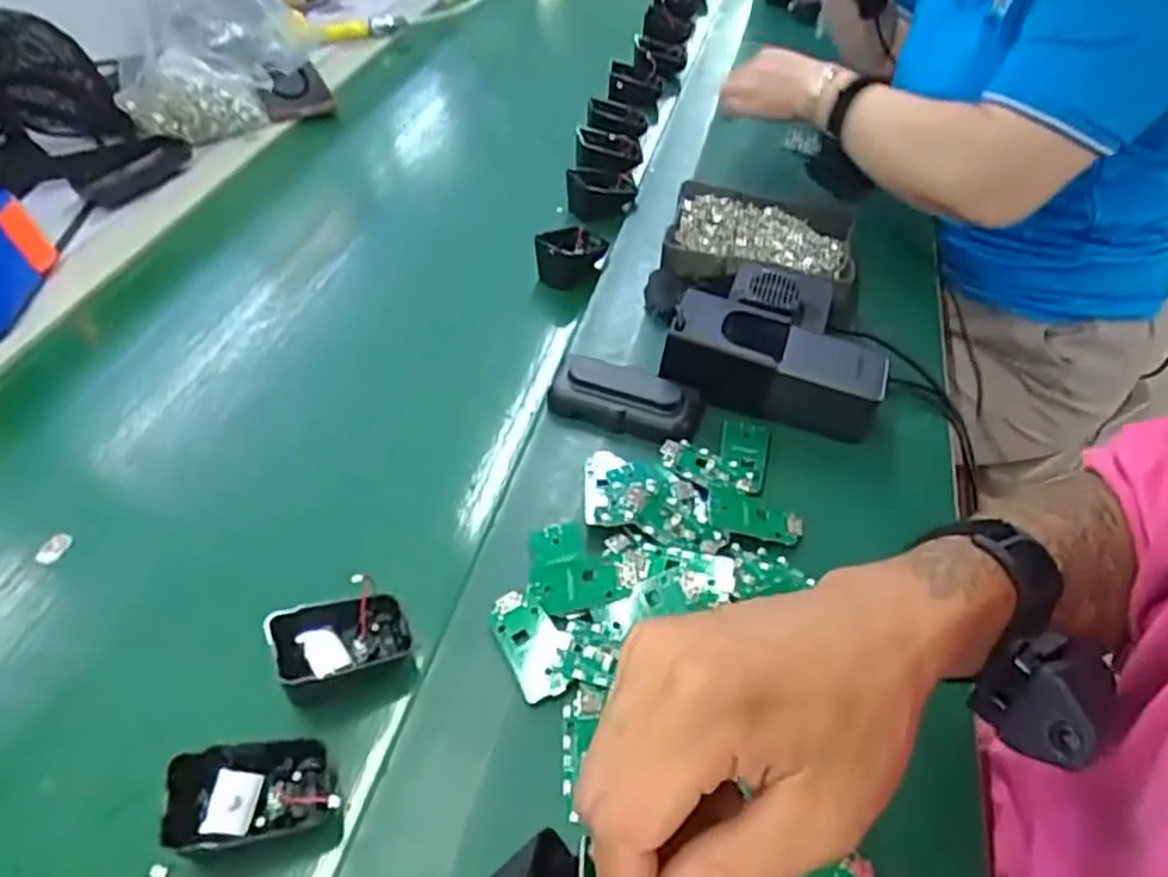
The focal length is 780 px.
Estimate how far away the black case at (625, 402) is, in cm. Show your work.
Edges: (554, 378), (700, 421)
Actual size ≈ 10.9 cm
Size in pixels = √((700 - 554)² + (421 - 378)²) = 152 px
Distance = focal length × actual size / size in pixels = 780 × 10.9 / 152 = 55.9 cm
